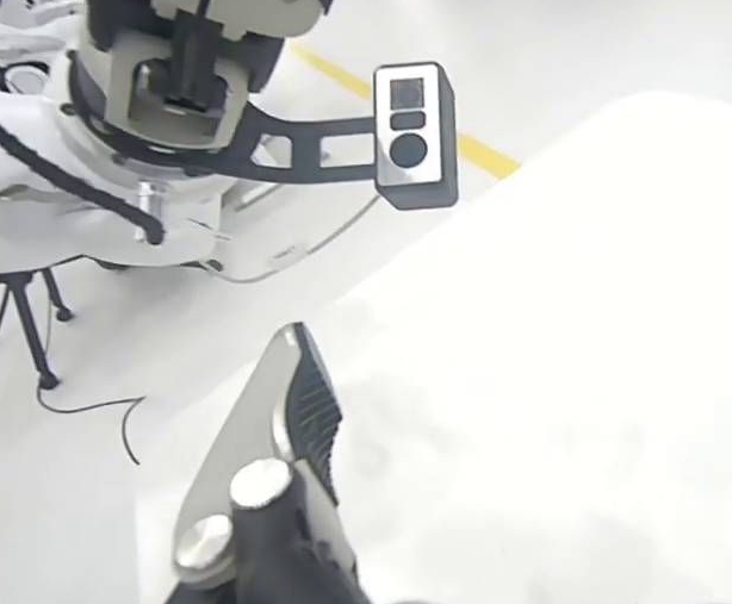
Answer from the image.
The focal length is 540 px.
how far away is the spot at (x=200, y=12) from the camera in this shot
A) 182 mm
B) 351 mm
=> A
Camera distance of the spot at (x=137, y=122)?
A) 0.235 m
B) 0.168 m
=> A
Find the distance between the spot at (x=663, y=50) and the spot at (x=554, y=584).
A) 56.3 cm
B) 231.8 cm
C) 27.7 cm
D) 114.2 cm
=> B
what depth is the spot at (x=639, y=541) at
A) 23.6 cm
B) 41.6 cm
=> A
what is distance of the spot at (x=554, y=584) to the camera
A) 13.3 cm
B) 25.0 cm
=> B
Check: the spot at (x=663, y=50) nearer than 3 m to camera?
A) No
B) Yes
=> B
